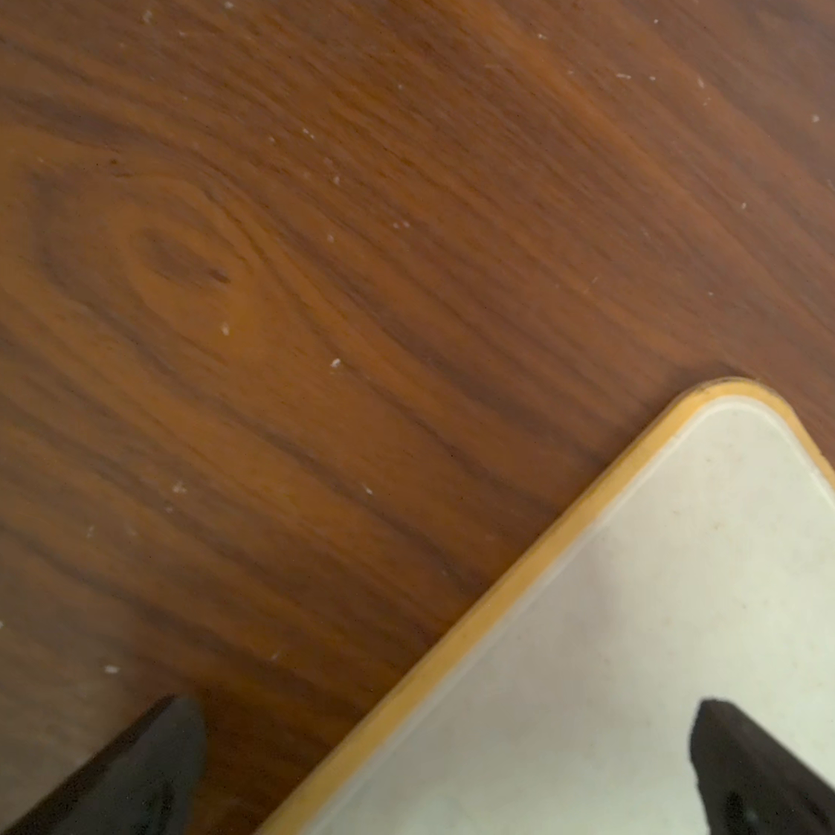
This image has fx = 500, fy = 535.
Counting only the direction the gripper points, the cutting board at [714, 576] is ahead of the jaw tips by 1.5 in.
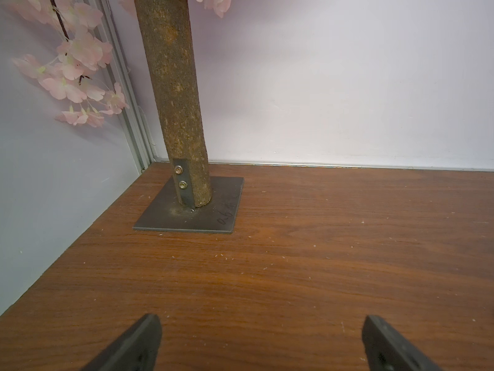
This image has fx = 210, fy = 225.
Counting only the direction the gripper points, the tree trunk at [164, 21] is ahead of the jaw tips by 7.5 in.
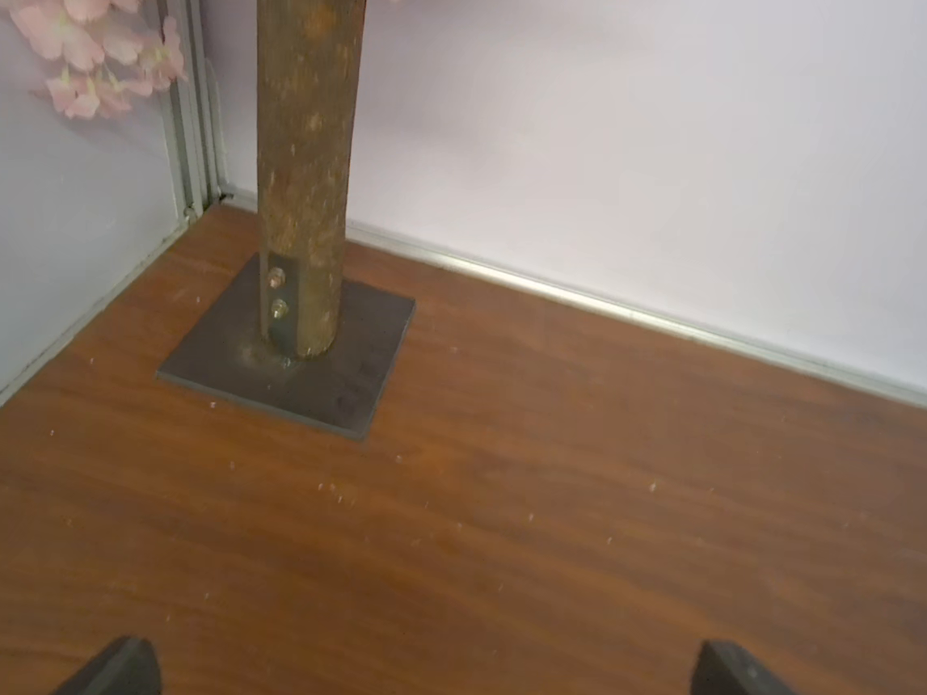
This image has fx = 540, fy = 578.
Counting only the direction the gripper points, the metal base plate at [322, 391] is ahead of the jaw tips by 9.7 in.
